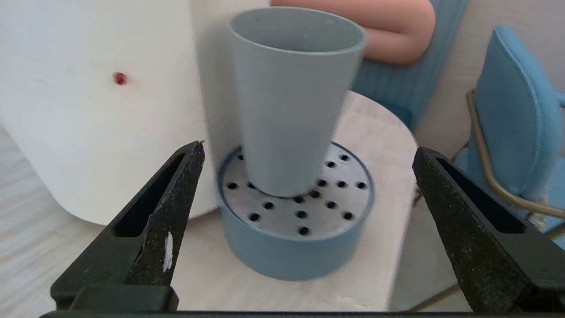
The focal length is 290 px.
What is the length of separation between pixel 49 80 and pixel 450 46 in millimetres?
1054

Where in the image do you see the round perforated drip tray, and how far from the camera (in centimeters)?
[296, 240], 18.1 centimeters

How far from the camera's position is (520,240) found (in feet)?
0.233

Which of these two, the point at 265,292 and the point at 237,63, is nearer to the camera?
the point at 237,63

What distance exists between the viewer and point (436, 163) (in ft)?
0.340

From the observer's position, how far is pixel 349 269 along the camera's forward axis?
22.8 centimetres

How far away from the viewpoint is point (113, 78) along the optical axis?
148mm

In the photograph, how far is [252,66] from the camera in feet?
0.470

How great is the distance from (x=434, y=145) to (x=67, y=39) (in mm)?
1226

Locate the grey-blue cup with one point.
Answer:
[295,101]

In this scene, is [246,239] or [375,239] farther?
[375,239]

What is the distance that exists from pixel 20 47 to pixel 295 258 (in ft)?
0.619

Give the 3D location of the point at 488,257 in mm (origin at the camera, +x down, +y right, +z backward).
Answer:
(24, 53, -73)

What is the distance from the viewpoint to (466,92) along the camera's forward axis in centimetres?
98.0

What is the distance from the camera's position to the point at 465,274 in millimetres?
83

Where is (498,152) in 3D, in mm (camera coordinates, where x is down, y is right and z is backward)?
(-21, 453, -600)

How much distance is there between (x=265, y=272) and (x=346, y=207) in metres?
0.077

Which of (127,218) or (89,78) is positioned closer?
(127,218)

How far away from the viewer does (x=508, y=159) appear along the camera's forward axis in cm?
56.2
